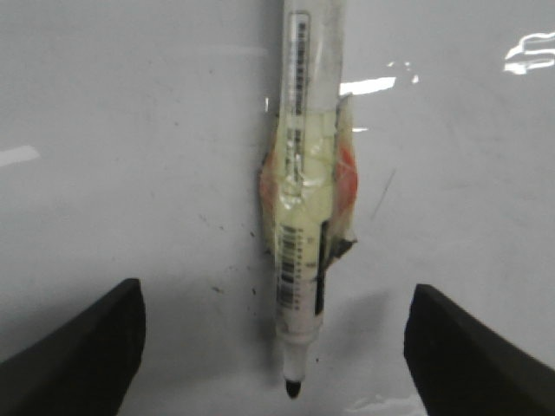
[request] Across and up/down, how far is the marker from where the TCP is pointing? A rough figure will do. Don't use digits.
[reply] right zero inches; up one inch
